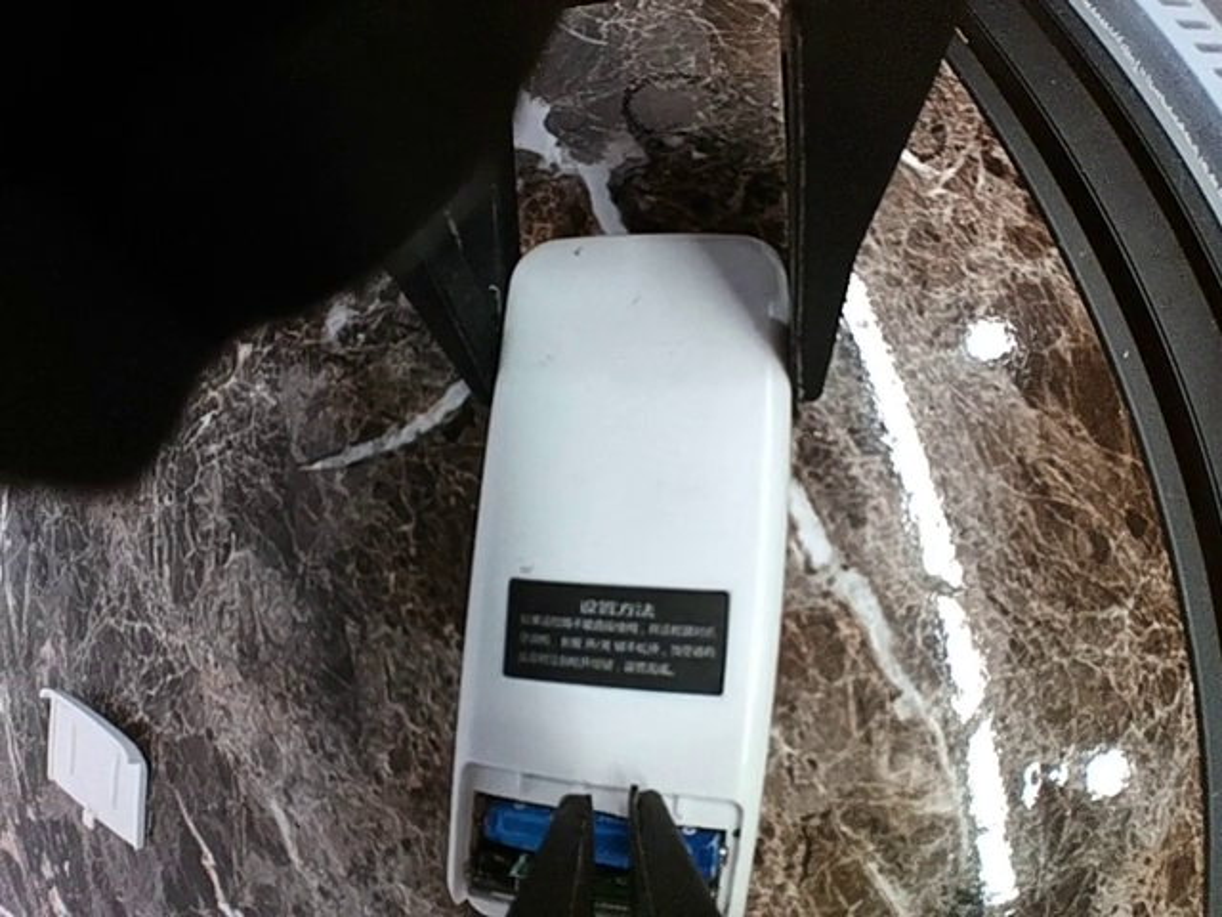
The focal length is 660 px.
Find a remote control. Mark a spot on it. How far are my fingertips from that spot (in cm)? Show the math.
Where the fingertips would meet: at (610, 808), depth ~ 9.2 cm
Remote control: at (640, 478), depth ~ 10.8 cm
Forward = object depth - fingertip depth = 10.8 - 9.2 = 1.6 cm
Right of the fingertips ~ 0.5 cm
Down from the fingertips ~ -5.1 cm
Total distance = sqrt(forward**2 + right**2 + down**2) = sqrt(1.6**2 + 0.5**2 + (-5.1)**2) = 5.4 cm
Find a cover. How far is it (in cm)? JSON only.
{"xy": [96, 765], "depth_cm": 13.7}
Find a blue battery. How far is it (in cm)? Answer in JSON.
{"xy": [516, 835], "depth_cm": 10.2}
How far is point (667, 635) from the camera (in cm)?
10.2
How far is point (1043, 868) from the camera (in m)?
0.092
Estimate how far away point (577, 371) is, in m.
0.114
